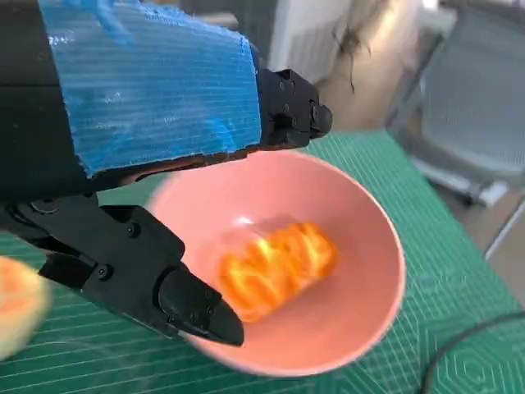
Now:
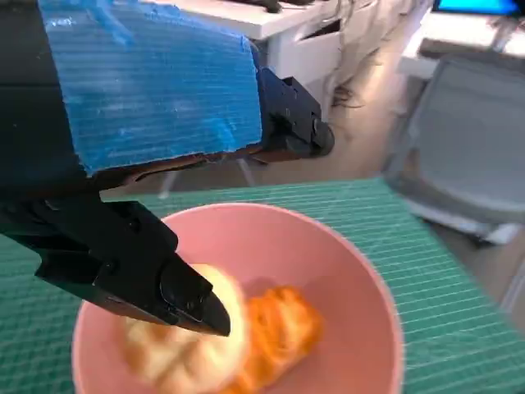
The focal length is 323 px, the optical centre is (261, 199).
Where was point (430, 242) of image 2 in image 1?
[431, 193]
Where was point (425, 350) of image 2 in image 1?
[420, 283]
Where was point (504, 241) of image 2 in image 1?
[494, 200]
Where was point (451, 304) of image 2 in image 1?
[446, 247]
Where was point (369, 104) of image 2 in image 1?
[377, 55]
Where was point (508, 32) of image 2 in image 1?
out of view
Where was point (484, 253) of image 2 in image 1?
[474, 210]
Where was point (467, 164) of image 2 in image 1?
[471, 123]
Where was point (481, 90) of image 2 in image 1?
[497, 46]
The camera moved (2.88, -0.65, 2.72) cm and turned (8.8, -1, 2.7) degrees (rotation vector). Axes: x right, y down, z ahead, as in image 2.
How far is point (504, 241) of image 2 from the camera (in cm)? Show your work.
In image 1: (494, 200)
Lens distortion: small
Corrected for the turn = (494, 200) rotated by (-8.8, 1, -2.7) degrees = (506, 239)
Disparity in x = 506 - 504 = 2 px, too small to triangulate
Depth ~ 125.9 cm
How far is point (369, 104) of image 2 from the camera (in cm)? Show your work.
In image 1: (377, 55)
Lens distortion: small
Corrected for the turn = (377, 55) rotated by (-8.8, 1, -2.7) degrees = (371, 105)
Disparity in x = 371 - 369 = 2 px, too small to triangulate
Depth ~ 220.8 cm
